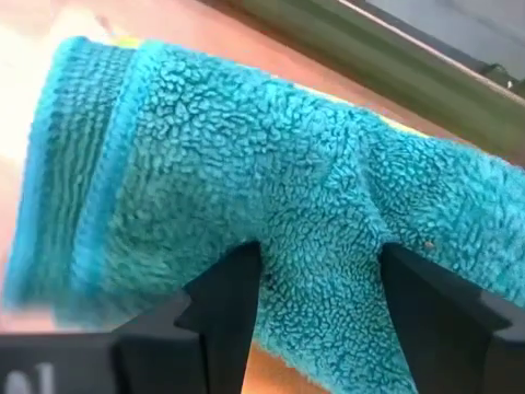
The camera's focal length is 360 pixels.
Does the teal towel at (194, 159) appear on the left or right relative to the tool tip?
Left.
